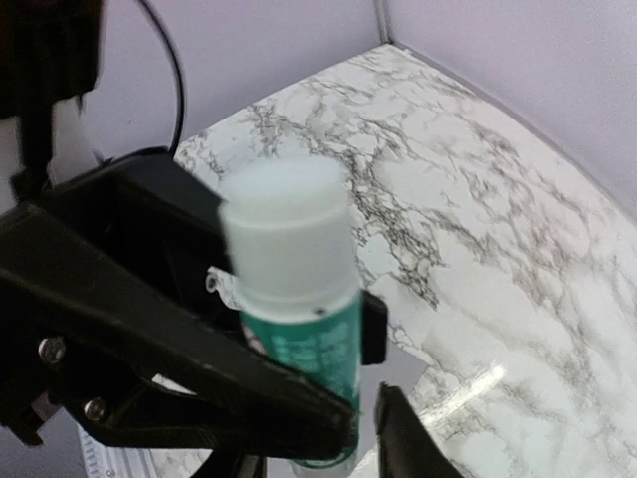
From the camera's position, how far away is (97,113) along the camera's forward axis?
57.7 centimetres

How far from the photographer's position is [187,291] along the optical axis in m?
0.097

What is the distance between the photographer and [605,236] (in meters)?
0.339

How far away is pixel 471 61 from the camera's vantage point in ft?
1.801

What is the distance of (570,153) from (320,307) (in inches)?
22.86

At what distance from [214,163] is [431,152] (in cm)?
37.3

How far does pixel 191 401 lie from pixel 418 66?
2.373 feet

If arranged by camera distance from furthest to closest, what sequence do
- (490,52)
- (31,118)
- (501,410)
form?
(490,52), (501,410), (31,118)

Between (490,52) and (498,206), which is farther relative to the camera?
(490,52)

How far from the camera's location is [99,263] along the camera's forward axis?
0.184 ft

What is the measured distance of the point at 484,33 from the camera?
475 millimetres

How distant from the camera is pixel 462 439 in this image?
276 mm

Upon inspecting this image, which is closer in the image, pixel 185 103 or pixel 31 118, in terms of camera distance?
pixel 31 118

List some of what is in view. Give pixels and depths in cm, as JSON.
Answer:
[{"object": "envelope", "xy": [403, 370], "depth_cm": 33.2}]

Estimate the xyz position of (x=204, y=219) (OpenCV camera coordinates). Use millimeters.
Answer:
(-25, -4, 78)

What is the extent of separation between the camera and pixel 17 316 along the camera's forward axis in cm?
5.1

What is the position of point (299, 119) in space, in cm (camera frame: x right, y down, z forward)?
(-2.0, -21.6, 60.7)

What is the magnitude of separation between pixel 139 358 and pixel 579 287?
0.443 meters
